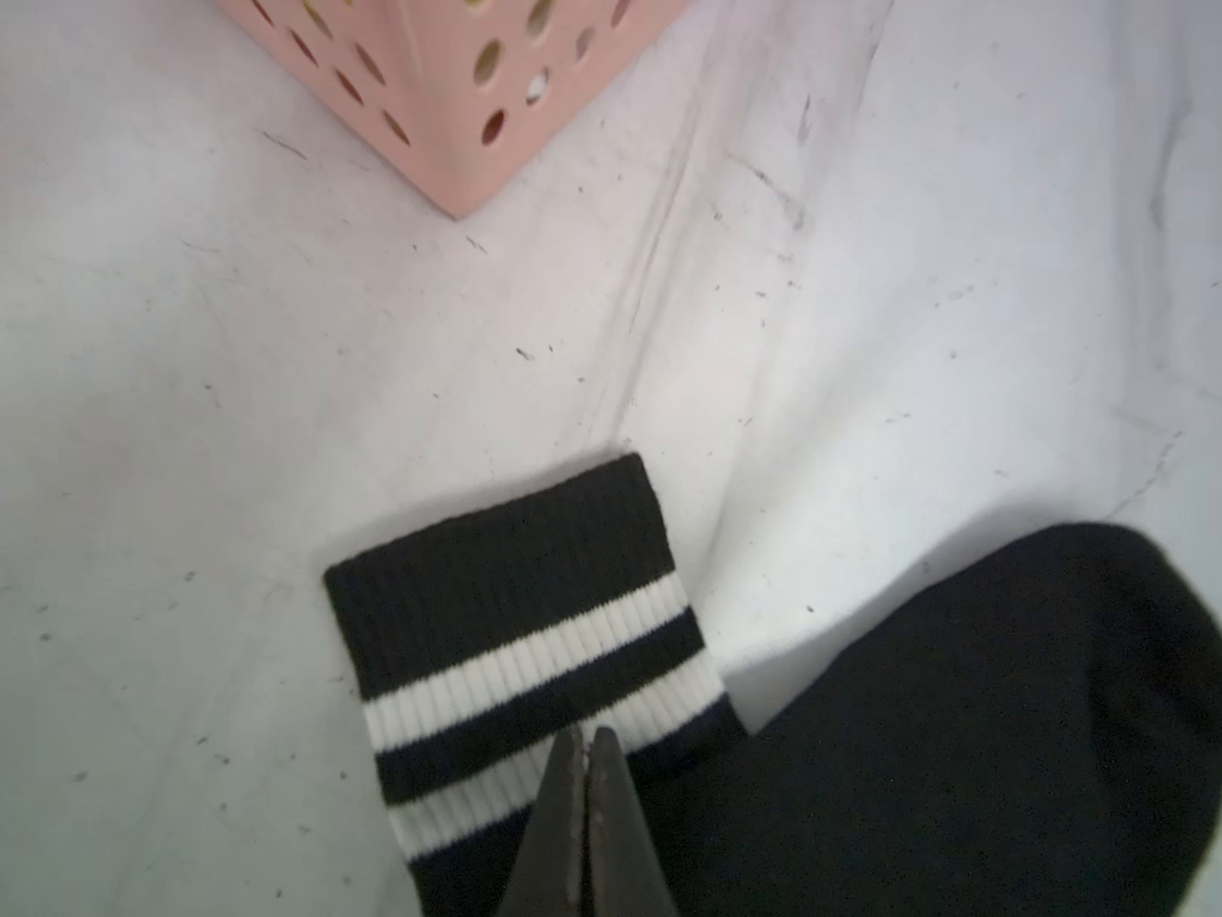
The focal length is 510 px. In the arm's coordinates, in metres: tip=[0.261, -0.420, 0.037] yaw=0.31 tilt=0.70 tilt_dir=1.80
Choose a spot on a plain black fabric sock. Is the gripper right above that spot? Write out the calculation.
Plain black fabric sock: at (997, 766)
Going straight down, the gripper lands at: (572, 751)
Error right in the image: about 0.091 m
Error up in the image: about -0.007 m
Image right, in the arm's axes = (cos(yaw), sin(yaw)) = (cos(0.31), sin(0.31)) = (0.952, 0.305)
Image up, in the arm's axes = (-sin(yaw), cos(yaw)) = (-0.305, 0.952)
Move = error right * image right + error up * image up = 0.091 * (0.952, 0.305) + (-0.007) * (-0.305, 0.952) = (0.089, 0.021) m
New position = tip + move = (0.261, -0.420) + (0.089, 0.021) = (0.350, -0.399) m
Length of the move = sqrt(0.089^2 + 0.021^2) = 0.091 m
Lined up (within 0.02 m)? 0.091 >= 0.02, so no
